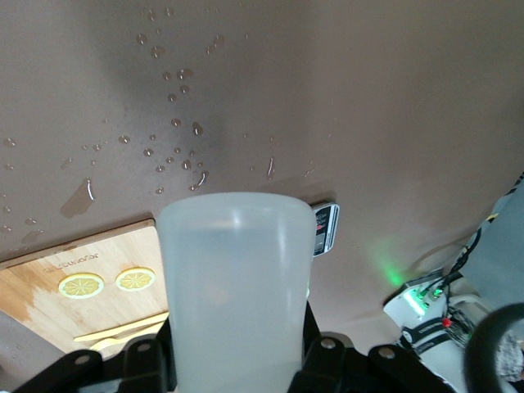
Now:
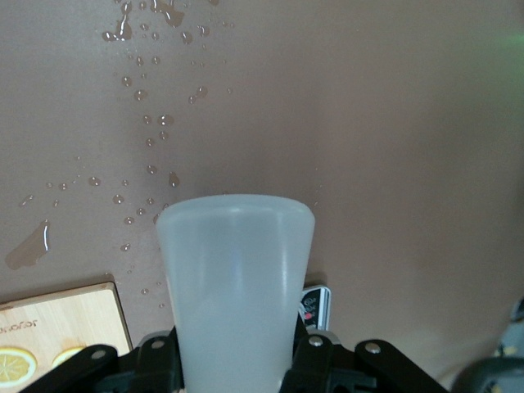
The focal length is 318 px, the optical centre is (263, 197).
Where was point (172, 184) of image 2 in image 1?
[196, 133]
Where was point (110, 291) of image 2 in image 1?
[152, 226]
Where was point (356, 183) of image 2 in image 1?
[369, 112]
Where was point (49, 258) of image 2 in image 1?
[96, 206]
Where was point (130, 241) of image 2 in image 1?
[163, 185]
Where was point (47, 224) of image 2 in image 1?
[88, 180]
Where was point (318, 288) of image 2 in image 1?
[329, 206]
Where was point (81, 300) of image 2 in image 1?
[130, 236]
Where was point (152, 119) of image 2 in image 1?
[171, 74]
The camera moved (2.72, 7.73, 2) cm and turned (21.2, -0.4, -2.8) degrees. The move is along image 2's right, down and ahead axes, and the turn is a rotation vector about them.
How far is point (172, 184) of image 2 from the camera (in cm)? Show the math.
Same point in image 1: (196, 133)
Lens distortion: small
With the camera's turn undone = (196, 133) rotated by (-21.2, 0.4, 2.8) degrees = (199, 249)
Disparity in y = 249 - 184 = 65 px
Pixels from centre = 249 - 197 = 52 px
Depth = (focal length * move down - pixels from centre * move ahead) / disparity = (318 * 7.73 - 52 * 2) / 65 = (2458.14 - 104) / 65 = 2354.14 / 65 = 36.2 cm
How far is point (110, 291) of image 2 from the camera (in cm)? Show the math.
Same point in image 1: (152, 226)
Lens distortion: small
With the camera's turn undone = (152, 226) rotated by (-21.2, 0.4, 2.8) degrees = (138, 348)
Disparity in y = 348 - 291 = 57 px
Pixels from centre = 348 - 197 = 151 px
Depth = (focal length * move down - pixels from centre * move ahead) / disparity = (318 * 7.73 - 151 * 2) / 57 = (2458.14 - 302) / 57 = 2156.14 / 57 = 37.8 cm
